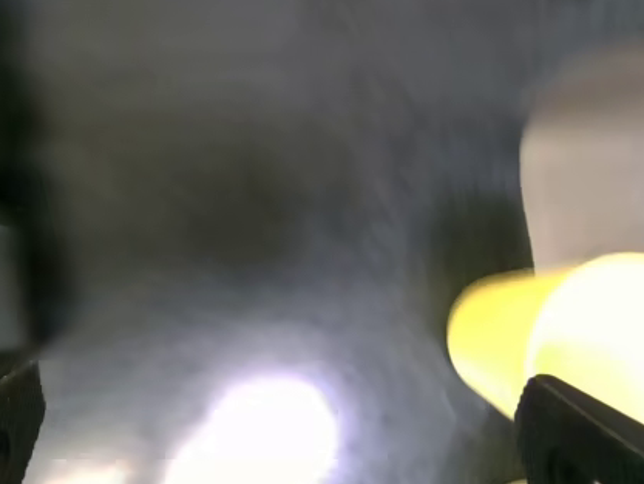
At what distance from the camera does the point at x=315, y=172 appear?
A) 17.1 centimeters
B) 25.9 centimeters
B)
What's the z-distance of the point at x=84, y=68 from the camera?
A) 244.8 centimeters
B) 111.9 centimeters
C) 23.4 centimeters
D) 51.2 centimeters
C)
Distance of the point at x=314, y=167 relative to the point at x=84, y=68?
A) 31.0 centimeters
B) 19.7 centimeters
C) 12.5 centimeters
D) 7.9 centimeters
C)
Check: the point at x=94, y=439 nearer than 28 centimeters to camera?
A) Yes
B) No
A)
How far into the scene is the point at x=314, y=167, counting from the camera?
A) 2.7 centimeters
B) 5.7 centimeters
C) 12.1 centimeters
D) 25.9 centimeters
D)
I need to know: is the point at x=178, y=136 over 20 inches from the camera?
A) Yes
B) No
B)
